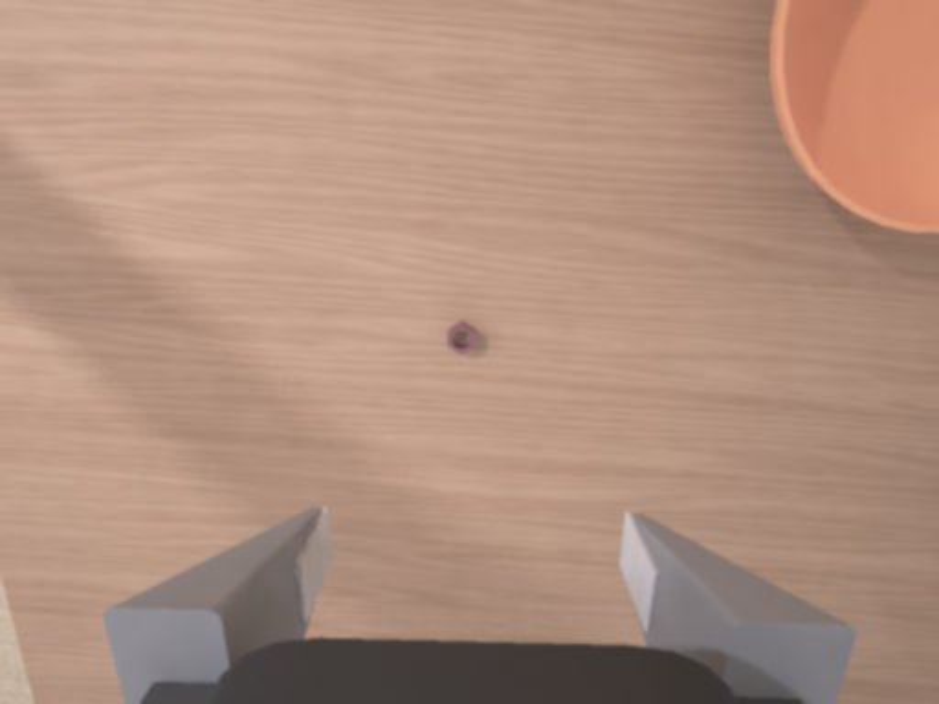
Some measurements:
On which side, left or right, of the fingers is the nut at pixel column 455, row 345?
left
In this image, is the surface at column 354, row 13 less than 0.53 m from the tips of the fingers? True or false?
true
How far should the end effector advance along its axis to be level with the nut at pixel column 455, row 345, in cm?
18.1 cm
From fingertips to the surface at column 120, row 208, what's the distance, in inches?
11.0 in
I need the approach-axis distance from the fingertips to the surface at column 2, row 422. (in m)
0.184 m
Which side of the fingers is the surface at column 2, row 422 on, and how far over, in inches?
left: 11.9 in
